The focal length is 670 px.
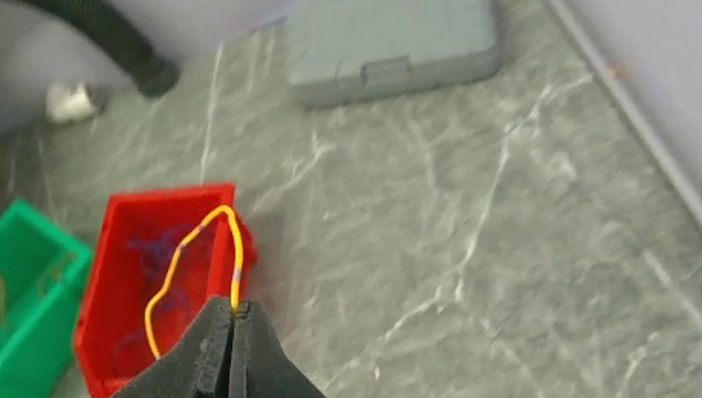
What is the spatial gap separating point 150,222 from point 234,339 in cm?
49.8

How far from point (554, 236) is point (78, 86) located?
1.714 feet

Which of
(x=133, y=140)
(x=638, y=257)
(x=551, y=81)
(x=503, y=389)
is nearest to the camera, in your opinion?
(x=503, y=389)

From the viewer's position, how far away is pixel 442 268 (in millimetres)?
558

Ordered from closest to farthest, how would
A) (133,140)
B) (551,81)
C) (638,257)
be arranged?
(638,257), (551,81), (133,140)

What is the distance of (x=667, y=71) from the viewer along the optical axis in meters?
0.587

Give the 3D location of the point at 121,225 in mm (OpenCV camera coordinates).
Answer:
(-204, 24, 567)

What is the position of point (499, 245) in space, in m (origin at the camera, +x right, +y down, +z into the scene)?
(0.118, 0.039, 0.559)

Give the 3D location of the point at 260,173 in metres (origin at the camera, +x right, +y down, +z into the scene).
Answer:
(-0.090, -0.025, 0.649)

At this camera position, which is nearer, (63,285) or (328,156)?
(63,285)

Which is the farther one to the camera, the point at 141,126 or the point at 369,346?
the point at 141,126

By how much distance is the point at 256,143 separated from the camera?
0.670m

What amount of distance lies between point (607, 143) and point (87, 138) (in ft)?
1.739

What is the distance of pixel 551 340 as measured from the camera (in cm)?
51.0

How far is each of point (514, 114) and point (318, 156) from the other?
182mm

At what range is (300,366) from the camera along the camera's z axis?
534 millimetres

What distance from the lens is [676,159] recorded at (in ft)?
1.976

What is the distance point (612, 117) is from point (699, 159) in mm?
74

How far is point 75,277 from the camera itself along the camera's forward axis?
1.747 ft

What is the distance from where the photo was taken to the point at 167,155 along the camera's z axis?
2.253 ft

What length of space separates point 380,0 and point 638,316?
0.370 metres

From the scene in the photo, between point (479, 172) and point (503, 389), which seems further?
point (479, 172)

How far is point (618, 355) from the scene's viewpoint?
495 mm
